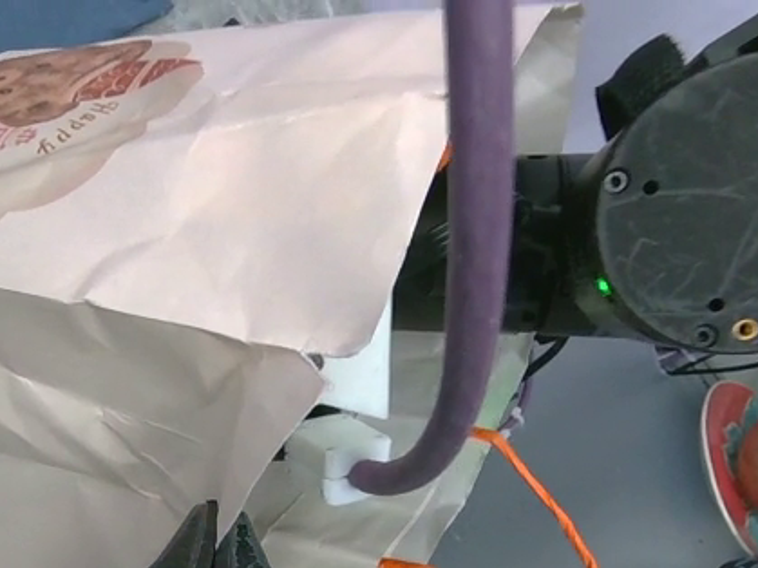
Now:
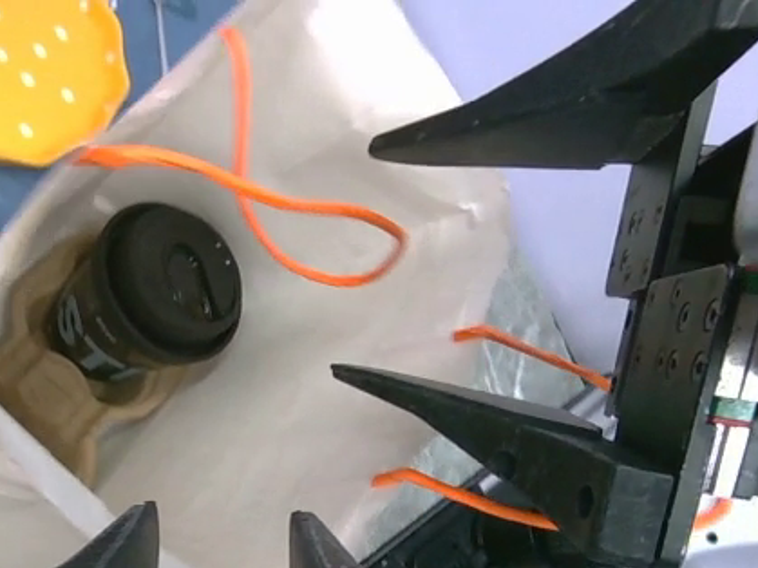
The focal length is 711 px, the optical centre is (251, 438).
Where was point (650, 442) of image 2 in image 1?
moved
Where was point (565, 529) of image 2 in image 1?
moved
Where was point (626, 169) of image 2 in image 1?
out of view
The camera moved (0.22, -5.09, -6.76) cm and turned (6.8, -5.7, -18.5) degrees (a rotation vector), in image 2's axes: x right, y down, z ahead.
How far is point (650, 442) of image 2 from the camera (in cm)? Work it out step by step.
Match in image 1: it moved, so can't triangulate
Estimated depth ~ 15.5 cm
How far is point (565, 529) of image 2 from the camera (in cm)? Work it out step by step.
Match in image 1: it moved, so can't triangulate
Estimated depth ~ 15.5 cm
